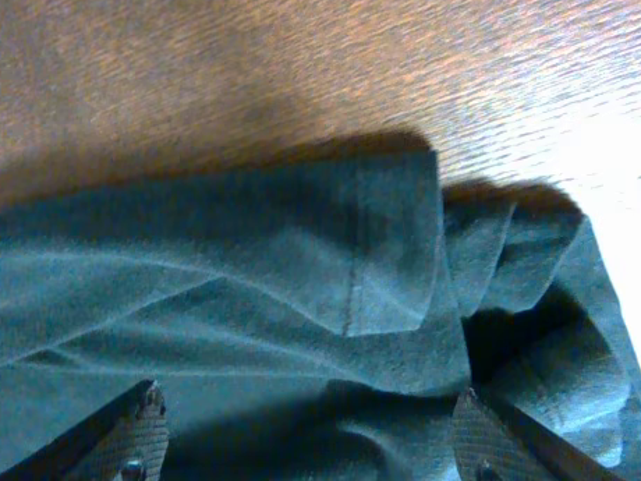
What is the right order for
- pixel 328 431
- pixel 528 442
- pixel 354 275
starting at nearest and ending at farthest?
pixel 528 442, pixel 354 275, pixel 328 431

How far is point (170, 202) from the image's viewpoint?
0.446 feet

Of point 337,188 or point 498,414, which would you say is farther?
point 337,188

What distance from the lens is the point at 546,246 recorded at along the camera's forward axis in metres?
0.129

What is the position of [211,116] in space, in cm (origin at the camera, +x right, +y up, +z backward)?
(-3.3, 3.7, -13.4)

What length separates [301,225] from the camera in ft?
0.415

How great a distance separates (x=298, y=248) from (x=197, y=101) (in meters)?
0.053

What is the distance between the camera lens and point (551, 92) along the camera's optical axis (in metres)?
0.123

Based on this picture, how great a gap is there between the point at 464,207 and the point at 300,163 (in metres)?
0.051

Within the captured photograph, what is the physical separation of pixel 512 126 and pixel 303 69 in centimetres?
6.1

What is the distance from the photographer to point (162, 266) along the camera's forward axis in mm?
141

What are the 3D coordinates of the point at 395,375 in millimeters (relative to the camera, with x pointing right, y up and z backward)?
(25, -45, -152)

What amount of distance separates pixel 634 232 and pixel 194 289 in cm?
14.1

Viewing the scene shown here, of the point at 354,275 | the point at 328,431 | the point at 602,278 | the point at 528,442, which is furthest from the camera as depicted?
the point at 328,431

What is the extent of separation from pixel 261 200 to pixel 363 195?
1.16 inches

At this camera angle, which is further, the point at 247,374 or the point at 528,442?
the point at 247,374

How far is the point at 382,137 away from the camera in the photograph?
13.2cm

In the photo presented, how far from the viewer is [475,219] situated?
0.432 ft

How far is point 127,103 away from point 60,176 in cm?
3.7

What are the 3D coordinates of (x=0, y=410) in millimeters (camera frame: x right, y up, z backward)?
(-148, -79, -204)

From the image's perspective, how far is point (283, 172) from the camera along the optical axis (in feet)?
0.445

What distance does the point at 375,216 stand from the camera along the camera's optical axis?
0.126 meters
